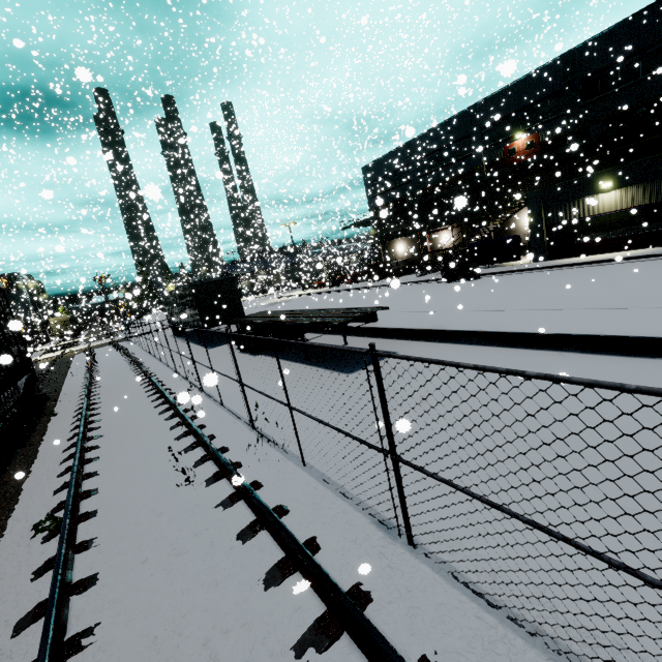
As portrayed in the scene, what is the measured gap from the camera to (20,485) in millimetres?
6613

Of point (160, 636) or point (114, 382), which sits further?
point (114, 382)

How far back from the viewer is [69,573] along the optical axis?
3787 mm

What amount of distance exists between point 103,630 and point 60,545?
1.57 meters

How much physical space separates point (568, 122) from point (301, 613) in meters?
36.2

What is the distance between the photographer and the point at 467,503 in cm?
377

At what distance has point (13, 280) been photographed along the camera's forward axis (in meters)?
71.0

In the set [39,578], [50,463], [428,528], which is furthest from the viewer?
[50,463]

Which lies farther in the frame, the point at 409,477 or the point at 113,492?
the point at 113,492

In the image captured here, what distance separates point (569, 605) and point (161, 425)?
7.97 meters

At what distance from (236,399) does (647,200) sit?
2461 cm

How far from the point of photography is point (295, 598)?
2975 mm

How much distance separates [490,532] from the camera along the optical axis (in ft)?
10.9

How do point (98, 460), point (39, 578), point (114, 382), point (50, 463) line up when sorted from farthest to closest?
point (114, 382) > point (50, 463) > point (98, 460) > point (39, 578)

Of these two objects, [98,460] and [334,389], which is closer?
[98,460]

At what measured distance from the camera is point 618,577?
2.69 metres

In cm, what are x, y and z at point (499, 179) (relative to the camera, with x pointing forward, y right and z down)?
(3192, 1621, -1461)

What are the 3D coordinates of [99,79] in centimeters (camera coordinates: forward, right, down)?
(883, -617, -672)

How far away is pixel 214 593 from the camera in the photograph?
126 inches

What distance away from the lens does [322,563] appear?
326cm

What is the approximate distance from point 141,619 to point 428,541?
2.84 metres

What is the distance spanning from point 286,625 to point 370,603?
73cm

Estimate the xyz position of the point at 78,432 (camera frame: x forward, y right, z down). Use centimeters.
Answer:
(845, -646, 260)
